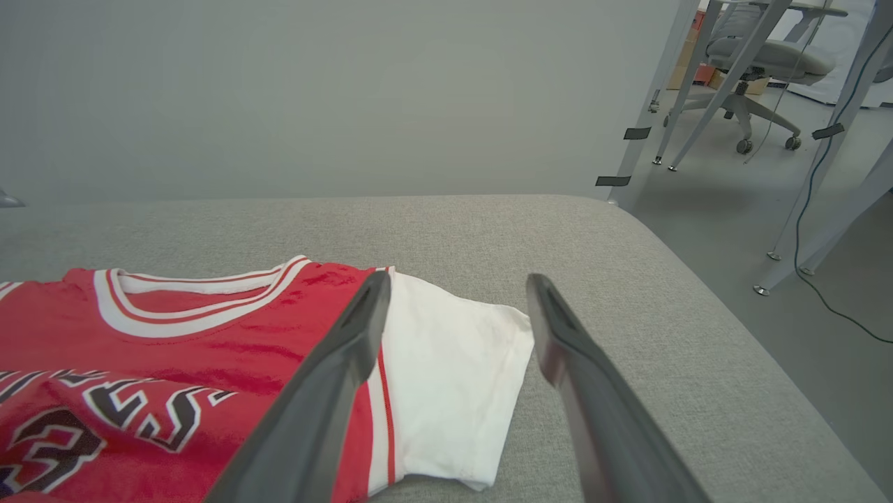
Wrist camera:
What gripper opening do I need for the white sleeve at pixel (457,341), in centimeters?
8.4 cm
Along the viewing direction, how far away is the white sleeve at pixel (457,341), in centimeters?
24.0 cm
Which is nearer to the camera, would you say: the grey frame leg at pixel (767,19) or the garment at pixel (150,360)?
the garment
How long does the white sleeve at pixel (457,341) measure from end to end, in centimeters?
12.1 cm
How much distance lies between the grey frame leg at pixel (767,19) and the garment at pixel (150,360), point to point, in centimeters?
166.0 cm
